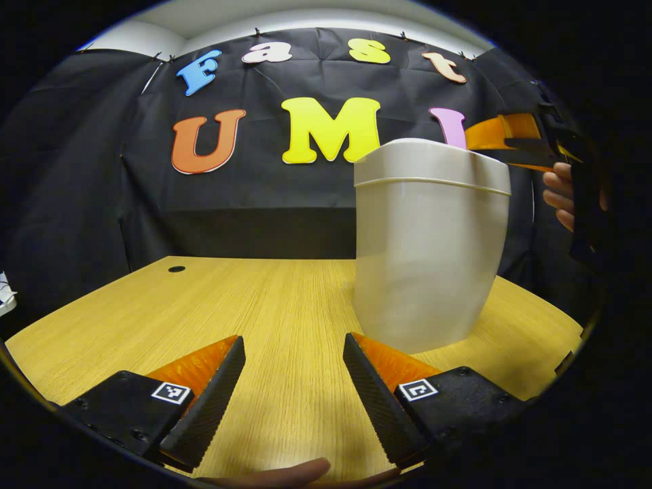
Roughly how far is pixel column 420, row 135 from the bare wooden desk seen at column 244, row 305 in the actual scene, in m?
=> I'd say 0.798 m.
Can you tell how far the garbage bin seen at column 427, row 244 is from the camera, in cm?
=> It's 20.1 cm away.
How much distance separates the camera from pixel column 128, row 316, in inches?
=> I'd say 9.5 in.
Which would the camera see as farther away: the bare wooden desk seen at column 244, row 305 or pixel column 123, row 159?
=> That would be pixel column 123, row 159.
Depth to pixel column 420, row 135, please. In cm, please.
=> Maybe 63.2 cm.
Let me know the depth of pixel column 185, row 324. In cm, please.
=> I'd estimate 26.9 cm.
